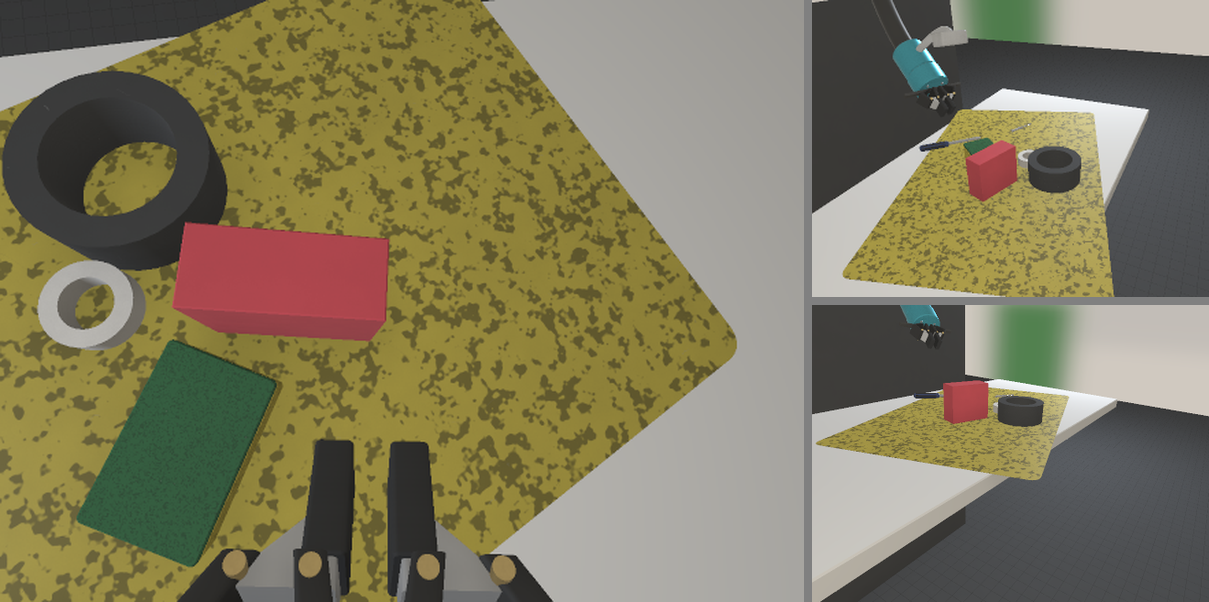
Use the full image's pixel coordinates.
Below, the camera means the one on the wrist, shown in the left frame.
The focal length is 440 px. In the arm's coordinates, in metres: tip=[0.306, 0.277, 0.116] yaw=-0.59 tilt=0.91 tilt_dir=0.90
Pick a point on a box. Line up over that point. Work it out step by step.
Box: pixel (282, 282)
Going straight down, the gripper lands at: (346, 423)
Offset right in the picture ≈ -0.037 m
Offset up in the picture ≈ 0.069 m
Picture right, in the arm's axes = (cos(yaw), sin(yaw)) = (cos(-0.59), sin(-0.59)) = (0.831, -0.556)
Picture up, in the arm's axes = (-sin(yaw), cos(yaw)) = (0.556, 0.831)
Move = offset right * picture right + offset up * picture up = -0.037 * (0.831, -0.556) + 0.069 * (0.556, 0.831) = (0.008, 0.078) m
New position = tip + move = (0.306, 0.277) + (0.008, 0.078) = (0.314, 0.355) m
Length of the move = sqrt(0.008^2 + 0.078^2) = 0.078 m
Lined up already (within 0.02 m)? 0.078 >= 0.02, so no
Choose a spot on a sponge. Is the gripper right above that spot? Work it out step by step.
Sponge: pixel (181, 454)
Going straight down, the gripper lands at: (346, 423)
Offset right in the picture ≈ -0.088 m
Offset up in the picture ≈ -0.014 m
Picture right, in the arm's axes = (cos(yaw), sin(yaw)) = (cos(-0.59), sin(-0.59)) = (0.831, -0.556)
Picture up, in the arm's axes = (-sin(yaw), cos(yaw)) = (0.556, 0.831)
Move = offset right * picture right + offset up * picture up = -0.088 * (0.831, -0.556) + (-0.014) * (0.556, 0.831) = (-0.081, 0.037) m
New position = tip + move = (0.306, 0.277) + (-0.081, 0.037) = (0.225, 0.314) m
Length of the move = sqrt((-0.081)^2 + 0.037^2) = 0.089 m
Lined up (within 0.02 m)? 0.089 >= 0.02, so no
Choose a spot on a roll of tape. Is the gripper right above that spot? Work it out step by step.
Roll of tape: pixel (69, 295)
Going straight down, the gripper lands at: (346, 423)
Offset right in the picture ≈ -0.173 m
Offset up in the picture ≈ 0.074 m
Picture right, in the arm's axes = (cos(yaw), sin(yaw)) = (cos(-0.59), sin(-0.59)) = (0.831, -0.556)
Picture up, in the arm's axes = (-sin(yaw), cos(yaw)) = (0.556, 0.831)
Move = offset right * picture right + offset up * picture up = -0.173 * (0.831, -0.556) + 0.074 * (0.556, 0.831) = (-0.103, 0.158) m
New position = tip + move = (0.306, 0.277) + (-0.103, 0.158) = (0.203, 0.435) m
Length of the move = sqrt((-0.103)^2 + 0.158^2) = 0.189 m
Lined up (within 0.02 m)? 0.189 >= 0.02, so no
